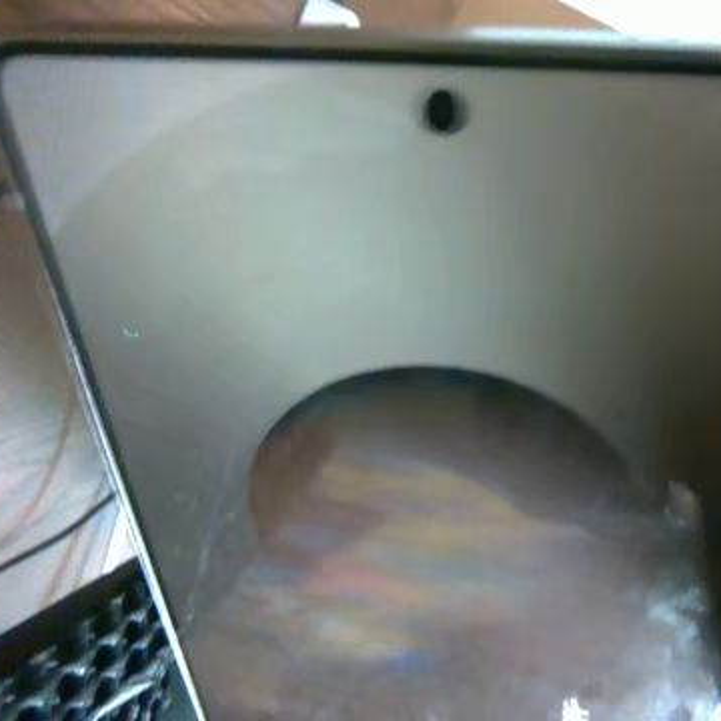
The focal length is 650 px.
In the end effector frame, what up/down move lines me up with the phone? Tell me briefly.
Roughly 5.6 cm up.
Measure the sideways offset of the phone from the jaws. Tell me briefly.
Around 0.9 cm to the right.
